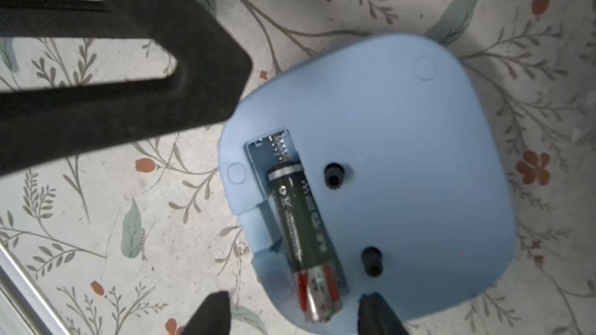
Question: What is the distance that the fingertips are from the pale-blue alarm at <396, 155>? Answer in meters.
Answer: 0.053 m.

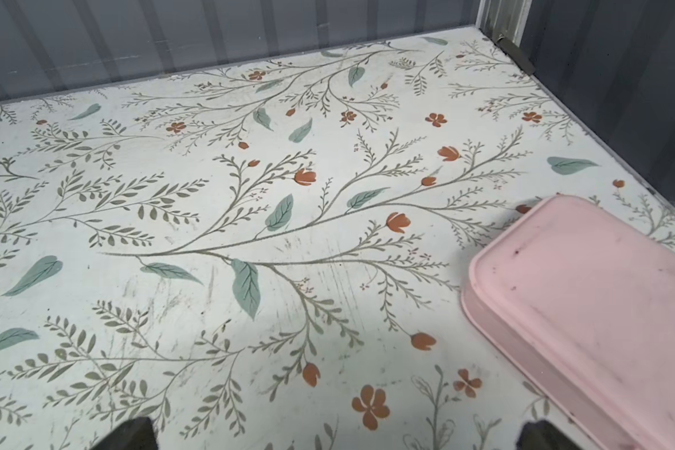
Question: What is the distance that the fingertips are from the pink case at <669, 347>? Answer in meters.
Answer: 0.151 m.

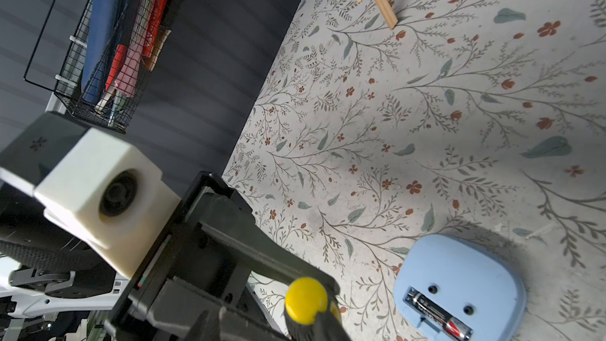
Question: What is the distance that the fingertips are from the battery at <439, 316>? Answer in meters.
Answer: 0.234 m.

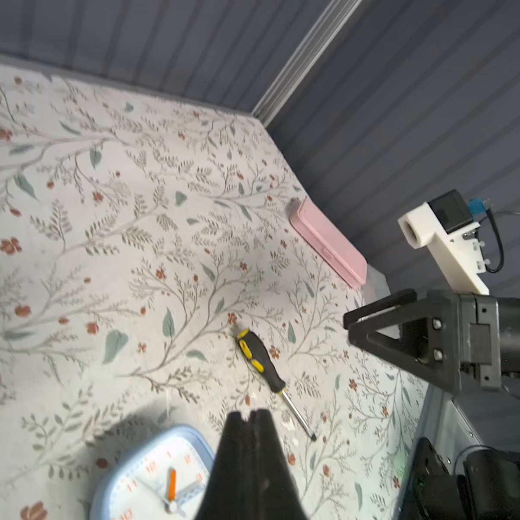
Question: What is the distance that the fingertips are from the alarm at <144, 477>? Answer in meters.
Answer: 0.174 m.

